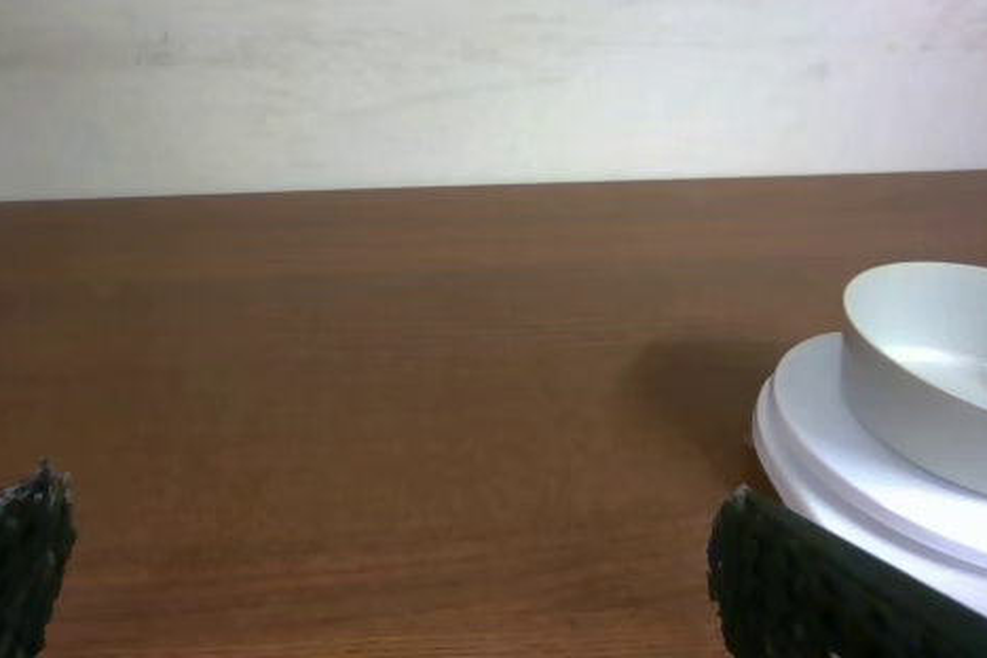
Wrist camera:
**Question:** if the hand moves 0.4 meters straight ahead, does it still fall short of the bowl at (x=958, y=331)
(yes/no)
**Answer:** no

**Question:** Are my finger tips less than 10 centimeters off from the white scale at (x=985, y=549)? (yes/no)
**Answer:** no

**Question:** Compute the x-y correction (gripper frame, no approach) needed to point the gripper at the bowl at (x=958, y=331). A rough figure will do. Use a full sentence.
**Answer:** The sideways and vertical offset from the gripper's axis to the bowl at (x=958, y=331) is 27 centimeters right and 9 centimeters down.

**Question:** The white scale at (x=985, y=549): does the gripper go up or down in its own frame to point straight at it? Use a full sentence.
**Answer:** To aim directly at the white scale at (x=985, y=549), the end effector must shift, in its own frame, down.

